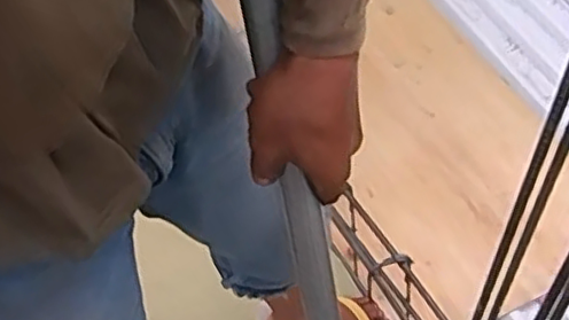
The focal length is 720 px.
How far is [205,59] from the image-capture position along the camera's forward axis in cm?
57.3

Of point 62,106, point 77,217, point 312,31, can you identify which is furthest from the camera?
point 77,217

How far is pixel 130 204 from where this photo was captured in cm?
47.8

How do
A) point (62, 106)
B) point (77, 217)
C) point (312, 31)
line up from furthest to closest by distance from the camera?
point (77, 217)
point (312, 31)
point (62, 106)

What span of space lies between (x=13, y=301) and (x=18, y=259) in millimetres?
44

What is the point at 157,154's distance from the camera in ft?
1.769

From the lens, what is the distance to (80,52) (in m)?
0.329

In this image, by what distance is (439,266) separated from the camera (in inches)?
110.34

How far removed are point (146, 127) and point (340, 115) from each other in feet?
0.483

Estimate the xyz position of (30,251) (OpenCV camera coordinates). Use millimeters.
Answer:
(-161, 59, 461)

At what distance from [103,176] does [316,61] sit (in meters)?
0.153

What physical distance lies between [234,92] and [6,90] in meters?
0.338

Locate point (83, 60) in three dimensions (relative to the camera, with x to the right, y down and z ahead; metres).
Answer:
(-0.090, -0.044, 0.334)

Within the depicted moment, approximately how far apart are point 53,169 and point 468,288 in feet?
8.265

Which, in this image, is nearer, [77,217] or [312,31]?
[312,31]

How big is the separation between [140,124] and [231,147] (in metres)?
0.150

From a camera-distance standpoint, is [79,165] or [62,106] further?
[79,165]

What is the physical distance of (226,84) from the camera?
1.994 feet

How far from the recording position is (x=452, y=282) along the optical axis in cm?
276.6

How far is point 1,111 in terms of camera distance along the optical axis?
0.973 ft

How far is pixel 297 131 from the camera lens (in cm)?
44.5

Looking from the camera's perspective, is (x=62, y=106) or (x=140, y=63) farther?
(x=140, y=63)

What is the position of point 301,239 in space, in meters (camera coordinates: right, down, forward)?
(0.013, 0.061, 0.552)
